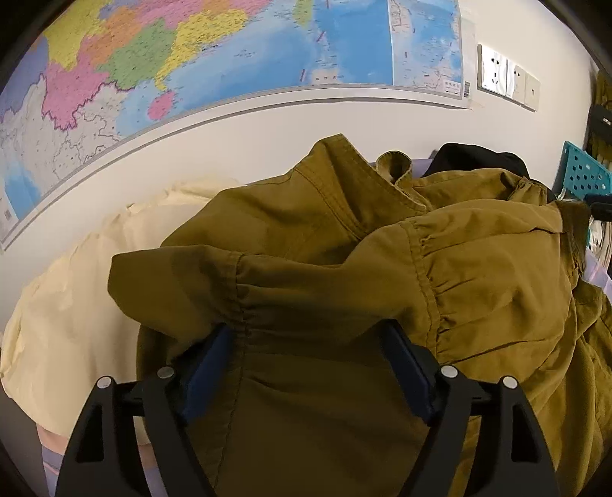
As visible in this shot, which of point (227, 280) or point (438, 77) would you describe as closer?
point (227, 280)

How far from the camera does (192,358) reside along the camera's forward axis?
7.7 centimetres

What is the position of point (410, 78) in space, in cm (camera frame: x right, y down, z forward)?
(14.1, -24.6, 22.9)

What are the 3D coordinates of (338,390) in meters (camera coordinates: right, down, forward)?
(0.016, 0.069, 0.109)

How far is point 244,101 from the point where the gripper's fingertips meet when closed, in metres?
0.239

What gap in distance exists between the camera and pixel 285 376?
4.43 inches

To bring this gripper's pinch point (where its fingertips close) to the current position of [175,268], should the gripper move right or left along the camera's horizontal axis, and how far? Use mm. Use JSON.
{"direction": "left", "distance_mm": 63}

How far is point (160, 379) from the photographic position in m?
0.063

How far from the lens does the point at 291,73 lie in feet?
0.681

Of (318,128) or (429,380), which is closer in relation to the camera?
(429,380)

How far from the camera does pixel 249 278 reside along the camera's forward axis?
10.5 centimetres

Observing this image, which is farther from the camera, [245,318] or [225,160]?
[225,160]

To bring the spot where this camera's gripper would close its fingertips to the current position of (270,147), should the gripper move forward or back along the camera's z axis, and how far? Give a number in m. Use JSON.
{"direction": "forward", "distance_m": 0.132}

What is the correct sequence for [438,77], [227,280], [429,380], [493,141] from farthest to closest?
[493,141] → [438,77] → [227,280] → [429,380]

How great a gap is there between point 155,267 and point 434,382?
13.1cm

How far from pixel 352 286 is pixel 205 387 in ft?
0.253

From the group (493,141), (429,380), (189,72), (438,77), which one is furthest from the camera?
(493,141)

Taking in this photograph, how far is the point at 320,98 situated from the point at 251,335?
26.4 cm

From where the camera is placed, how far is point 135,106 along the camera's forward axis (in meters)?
0.175

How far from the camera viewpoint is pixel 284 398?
0.354ft

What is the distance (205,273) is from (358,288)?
0.072m

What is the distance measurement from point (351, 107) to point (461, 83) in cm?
21.1

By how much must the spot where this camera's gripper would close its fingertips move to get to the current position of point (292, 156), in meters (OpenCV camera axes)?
(-0.019, -0.162, 0.146)

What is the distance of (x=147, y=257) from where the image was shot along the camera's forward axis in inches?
3.89

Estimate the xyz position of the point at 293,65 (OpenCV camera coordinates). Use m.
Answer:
(-0.016, -0.219, 0.201)

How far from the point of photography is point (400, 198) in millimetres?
153

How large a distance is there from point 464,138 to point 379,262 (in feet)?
1.218
